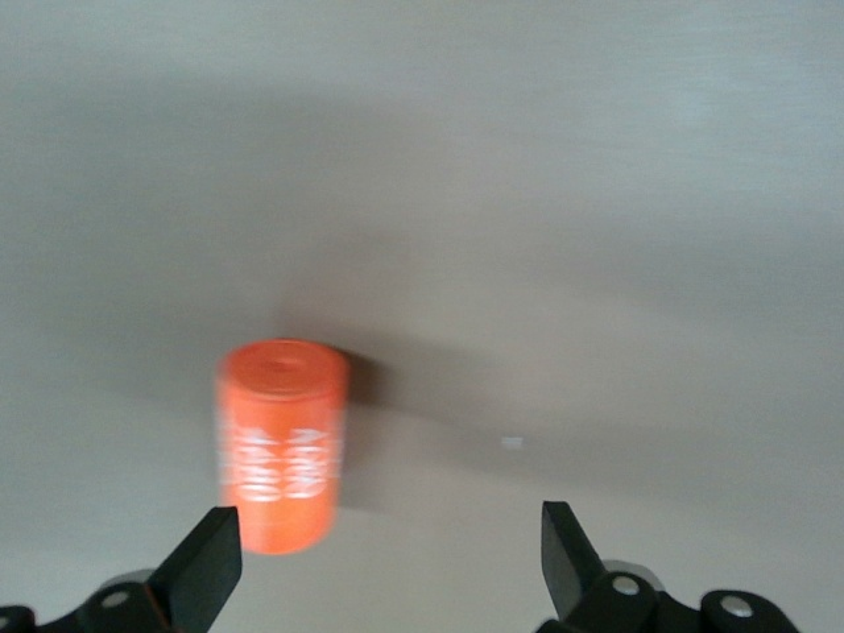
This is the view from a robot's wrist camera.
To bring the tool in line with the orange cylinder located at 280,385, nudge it left.
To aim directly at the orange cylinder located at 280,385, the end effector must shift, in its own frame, up.
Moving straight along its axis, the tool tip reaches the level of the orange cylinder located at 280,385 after 30 mm.
